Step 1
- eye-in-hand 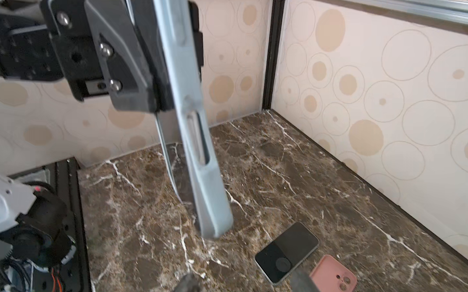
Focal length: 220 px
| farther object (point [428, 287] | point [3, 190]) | point [428, 287] |
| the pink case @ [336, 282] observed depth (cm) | 42.6 |
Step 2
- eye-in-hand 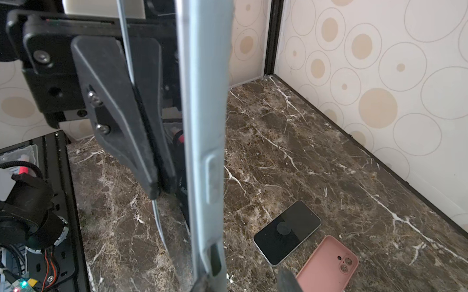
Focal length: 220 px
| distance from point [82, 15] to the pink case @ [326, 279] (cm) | 48.1 |
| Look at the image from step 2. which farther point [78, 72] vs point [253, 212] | point [253, 212] |
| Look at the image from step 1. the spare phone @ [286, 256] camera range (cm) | 46.1 |
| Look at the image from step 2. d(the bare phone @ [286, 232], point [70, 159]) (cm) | 56.3 |
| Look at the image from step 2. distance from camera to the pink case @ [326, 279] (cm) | 39.8 |
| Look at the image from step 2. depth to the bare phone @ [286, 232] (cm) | 45.0 |
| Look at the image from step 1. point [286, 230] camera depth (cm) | 50.7 |
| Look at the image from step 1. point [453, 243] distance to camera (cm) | 50.7 |
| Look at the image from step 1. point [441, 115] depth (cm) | 47.3 |
